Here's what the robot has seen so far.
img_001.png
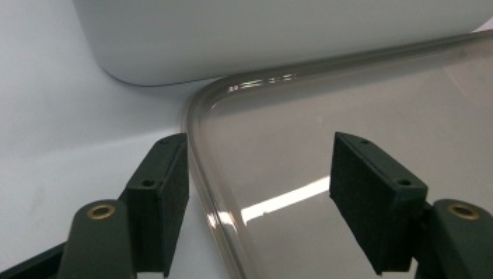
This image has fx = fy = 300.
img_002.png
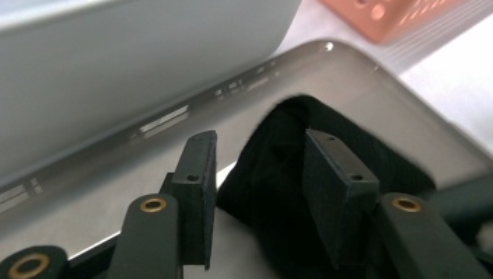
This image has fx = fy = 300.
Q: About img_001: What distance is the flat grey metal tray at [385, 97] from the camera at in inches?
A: about 7 in
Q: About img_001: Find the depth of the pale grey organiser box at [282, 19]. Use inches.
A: about 6 in
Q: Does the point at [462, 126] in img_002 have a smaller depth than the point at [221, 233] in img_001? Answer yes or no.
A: no
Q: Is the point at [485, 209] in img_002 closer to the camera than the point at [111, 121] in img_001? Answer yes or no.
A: yes
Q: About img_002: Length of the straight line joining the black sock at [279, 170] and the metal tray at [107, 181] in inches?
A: about 3 in
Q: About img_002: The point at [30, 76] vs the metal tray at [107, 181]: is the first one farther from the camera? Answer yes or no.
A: no
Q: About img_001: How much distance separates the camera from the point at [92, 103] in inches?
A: about 6 in
